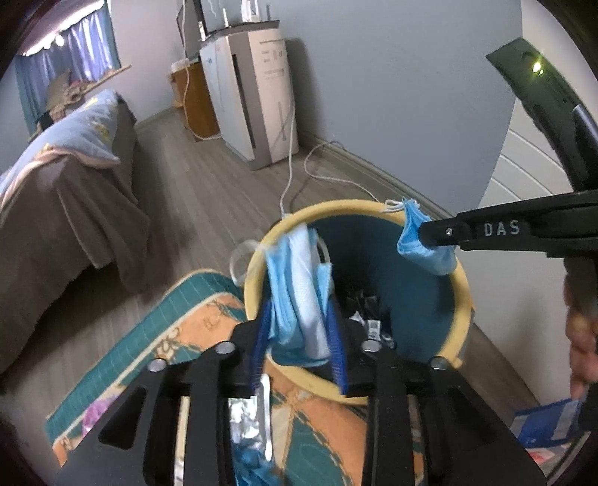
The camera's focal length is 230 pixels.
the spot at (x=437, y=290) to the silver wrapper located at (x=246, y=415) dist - 10.5 in
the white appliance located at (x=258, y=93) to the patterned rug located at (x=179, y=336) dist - 30.9 in
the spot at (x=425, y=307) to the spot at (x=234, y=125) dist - 34.2 in
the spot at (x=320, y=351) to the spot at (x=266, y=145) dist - 34.3 in
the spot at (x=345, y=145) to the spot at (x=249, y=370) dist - 32.5 in
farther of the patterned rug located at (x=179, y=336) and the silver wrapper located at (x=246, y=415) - the patterned rug
